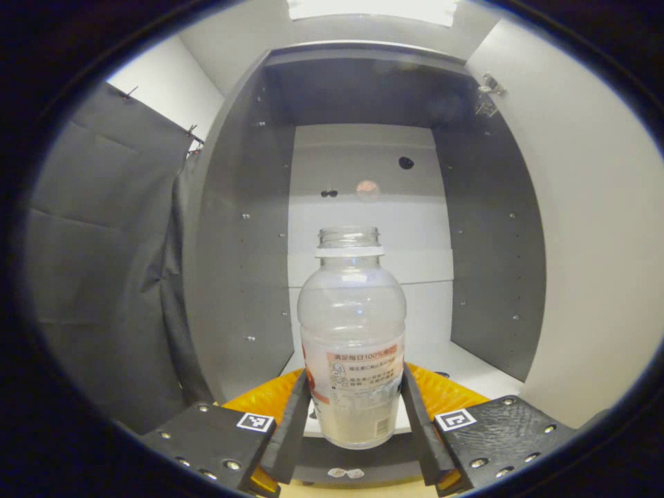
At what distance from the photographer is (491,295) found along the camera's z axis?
0.925ft

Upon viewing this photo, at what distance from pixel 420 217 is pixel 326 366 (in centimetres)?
43.1

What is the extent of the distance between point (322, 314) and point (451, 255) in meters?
0.426

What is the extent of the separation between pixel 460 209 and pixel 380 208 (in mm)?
170

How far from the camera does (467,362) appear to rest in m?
0.298

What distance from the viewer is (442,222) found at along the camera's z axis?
1.460 ft

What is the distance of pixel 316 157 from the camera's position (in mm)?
476

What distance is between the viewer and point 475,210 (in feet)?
1.071

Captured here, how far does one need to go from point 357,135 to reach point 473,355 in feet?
2.013

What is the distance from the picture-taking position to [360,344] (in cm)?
9.1

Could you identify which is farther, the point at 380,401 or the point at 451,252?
the point at 451,252

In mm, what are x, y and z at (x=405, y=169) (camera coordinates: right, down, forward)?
(169, -211, 466)

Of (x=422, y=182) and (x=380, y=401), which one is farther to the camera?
(x=422, y=182)

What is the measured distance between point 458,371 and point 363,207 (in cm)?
41.1

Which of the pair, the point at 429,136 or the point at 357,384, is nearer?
the point at 357,384

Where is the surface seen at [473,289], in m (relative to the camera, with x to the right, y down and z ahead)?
(0.257, 0.084, 0.339)

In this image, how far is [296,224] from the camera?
45.7 centimetres

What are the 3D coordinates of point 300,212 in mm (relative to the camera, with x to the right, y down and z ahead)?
(-67, -87, 460)

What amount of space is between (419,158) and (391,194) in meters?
0.143

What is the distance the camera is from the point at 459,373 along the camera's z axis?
26.8 cm

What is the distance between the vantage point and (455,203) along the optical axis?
399mm
